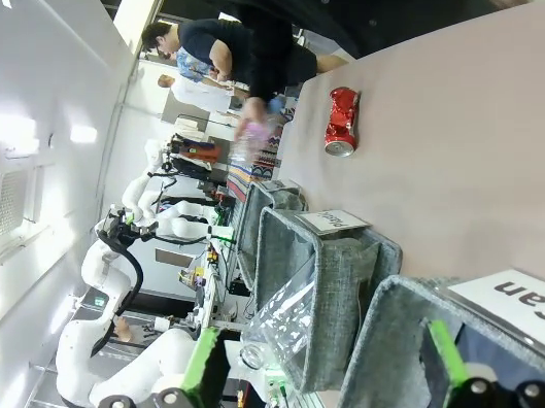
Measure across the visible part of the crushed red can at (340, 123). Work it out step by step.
Physical size ≈ 12.8 cm
Edge pixels: (339, 156), (342, 87)
Size in pixels = √((342 - 339)² + (156 - 87)²) = 69 px
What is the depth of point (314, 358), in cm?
43.9
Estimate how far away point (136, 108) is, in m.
4.98
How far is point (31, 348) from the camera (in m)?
3.07
